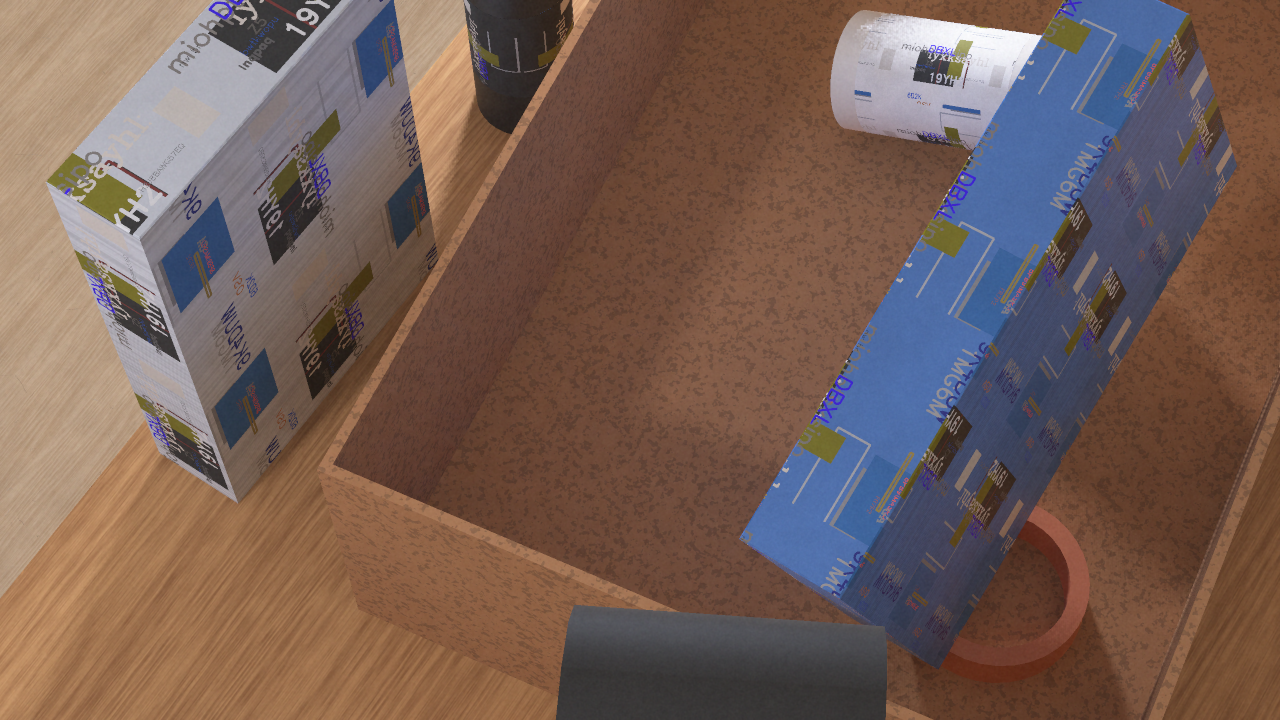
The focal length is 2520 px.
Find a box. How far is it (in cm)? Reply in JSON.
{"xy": [252, 222], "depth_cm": 120.3}
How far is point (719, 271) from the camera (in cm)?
142.1
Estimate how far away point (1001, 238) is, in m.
1.12
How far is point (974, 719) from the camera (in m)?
1.29
